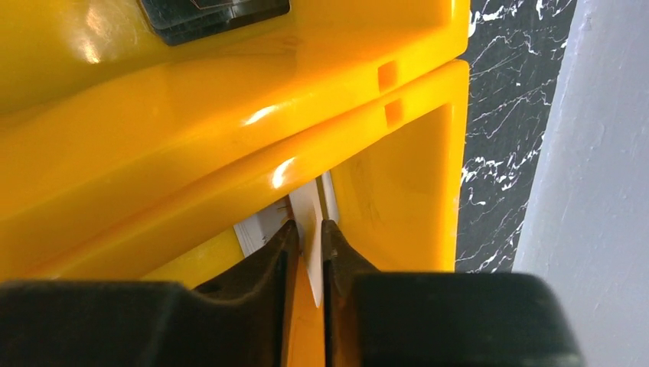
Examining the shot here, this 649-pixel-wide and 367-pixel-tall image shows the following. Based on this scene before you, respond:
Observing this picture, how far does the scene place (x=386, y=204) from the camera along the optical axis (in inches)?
5.91

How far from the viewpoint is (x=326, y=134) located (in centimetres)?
7.4

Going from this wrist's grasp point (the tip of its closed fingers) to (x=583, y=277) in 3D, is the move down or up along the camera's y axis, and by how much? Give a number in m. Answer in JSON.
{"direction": "down", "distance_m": 0.105}

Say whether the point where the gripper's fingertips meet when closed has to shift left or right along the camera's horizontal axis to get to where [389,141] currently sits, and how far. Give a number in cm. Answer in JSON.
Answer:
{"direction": "right", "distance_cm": 3.2}

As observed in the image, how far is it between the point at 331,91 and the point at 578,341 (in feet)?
2.012

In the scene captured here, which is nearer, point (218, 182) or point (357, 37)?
point (218, 182)

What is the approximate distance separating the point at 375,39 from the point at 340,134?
34mm

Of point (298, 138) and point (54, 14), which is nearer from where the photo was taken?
point (298, 138)

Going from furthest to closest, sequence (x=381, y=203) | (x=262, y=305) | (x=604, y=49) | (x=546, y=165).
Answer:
(x=546, y=165)
(x=604, y=49)
(x=381, y=203)
(x=262, y=305)

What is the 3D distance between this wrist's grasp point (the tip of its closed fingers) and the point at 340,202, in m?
0.040

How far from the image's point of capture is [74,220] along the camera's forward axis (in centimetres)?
5.1

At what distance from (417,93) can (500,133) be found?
259mm

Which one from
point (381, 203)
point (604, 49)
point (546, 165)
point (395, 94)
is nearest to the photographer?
point (395, 94)

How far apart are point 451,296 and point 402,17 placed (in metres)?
0.087

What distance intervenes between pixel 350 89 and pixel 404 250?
10.3cm

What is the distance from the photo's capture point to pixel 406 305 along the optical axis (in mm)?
32

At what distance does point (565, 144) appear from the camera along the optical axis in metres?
0.391

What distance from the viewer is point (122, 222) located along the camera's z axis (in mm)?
57

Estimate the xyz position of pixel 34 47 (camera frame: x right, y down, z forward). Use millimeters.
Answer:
(-84, -41, 95)

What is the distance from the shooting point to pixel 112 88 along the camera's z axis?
0.099 m

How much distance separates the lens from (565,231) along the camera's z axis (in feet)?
1.424

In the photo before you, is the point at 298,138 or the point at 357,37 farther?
the point at 357,37

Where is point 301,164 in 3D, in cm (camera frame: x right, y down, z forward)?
(-0.5, -0.5, 7.3)

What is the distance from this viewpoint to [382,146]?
0.435 feet

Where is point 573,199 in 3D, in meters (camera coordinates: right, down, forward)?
(0.310, 0.016, 0.410)

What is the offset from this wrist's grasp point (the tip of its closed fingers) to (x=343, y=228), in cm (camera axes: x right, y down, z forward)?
(1.9, 0.8, 5.0)
